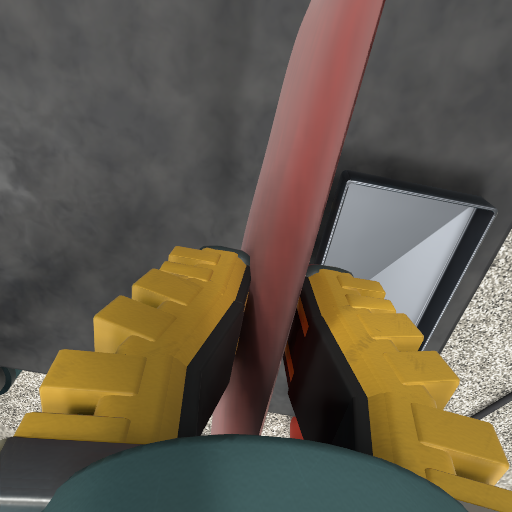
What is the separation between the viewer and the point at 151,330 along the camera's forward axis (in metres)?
0.078

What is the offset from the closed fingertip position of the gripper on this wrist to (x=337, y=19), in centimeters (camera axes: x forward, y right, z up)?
(-4.9, 1.1, 6.1)

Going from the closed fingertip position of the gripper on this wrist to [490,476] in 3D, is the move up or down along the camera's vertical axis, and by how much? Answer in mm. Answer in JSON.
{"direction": "down", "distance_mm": 20}

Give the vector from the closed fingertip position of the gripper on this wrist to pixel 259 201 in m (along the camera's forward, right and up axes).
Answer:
(0.001, -0.003, 0.036)

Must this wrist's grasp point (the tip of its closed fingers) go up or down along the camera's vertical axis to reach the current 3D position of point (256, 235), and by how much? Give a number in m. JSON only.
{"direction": "up", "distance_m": 0.025}

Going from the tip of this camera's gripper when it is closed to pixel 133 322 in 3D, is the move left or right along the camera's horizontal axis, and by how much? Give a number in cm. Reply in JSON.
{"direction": "left", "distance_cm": 2.9}

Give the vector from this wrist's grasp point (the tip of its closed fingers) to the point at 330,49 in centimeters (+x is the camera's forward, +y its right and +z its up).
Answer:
(-4.8, 1.0, 5.6)

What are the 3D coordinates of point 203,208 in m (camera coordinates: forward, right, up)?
(0.419, -0.057, 0.052)

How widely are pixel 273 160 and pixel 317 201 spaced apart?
0.144 ft

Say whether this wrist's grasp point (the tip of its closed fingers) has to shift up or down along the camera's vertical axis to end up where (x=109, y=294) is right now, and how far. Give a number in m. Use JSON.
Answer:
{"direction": "down", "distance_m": 0.029}

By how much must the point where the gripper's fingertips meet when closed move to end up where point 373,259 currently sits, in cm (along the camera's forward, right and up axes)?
(31.6, 12.9, 1.5)

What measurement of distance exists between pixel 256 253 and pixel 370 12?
0.210 ft

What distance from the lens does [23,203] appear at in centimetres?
42.8

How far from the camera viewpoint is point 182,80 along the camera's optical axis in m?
0.357

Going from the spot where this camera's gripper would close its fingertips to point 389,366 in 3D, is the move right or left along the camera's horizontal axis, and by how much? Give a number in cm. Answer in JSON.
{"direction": "right", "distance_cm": 2.5}

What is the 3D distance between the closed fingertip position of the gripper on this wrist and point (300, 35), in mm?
93

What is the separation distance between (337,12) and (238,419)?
0.342 feet

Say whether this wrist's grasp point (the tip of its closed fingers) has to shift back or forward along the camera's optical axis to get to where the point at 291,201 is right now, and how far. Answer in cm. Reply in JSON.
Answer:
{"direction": "back", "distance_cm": 3.6}

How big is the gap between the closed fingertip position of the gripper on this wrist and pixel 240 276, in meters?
0.019

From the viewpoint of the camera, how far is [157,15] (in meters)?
0.333
